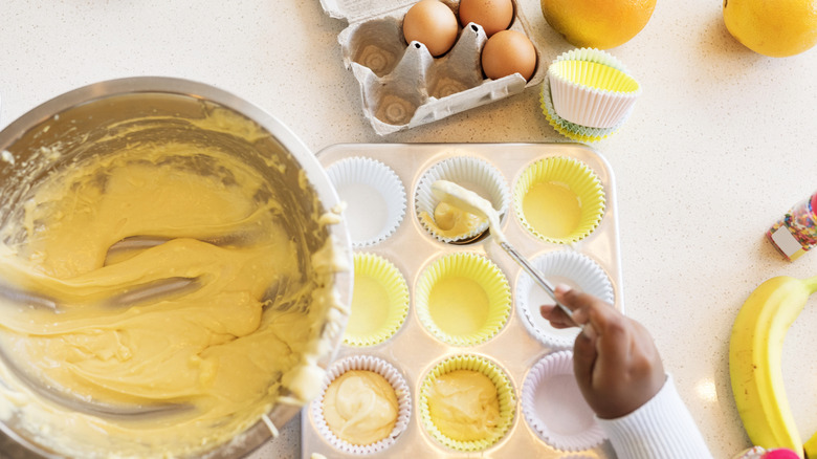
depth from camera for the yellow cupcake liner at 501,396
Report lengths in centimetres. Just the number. 59.4
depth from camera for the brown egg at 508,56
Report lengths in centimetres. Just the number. 62.0
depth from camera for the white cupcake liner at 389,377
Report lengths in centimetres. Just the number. 58.4
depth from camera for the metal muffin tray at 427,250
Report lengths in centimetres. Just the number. 60.5
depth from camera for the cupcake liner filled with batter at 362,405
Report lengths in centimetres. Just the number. 57.1
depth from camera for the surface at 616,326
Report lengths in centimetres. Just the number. 49.2
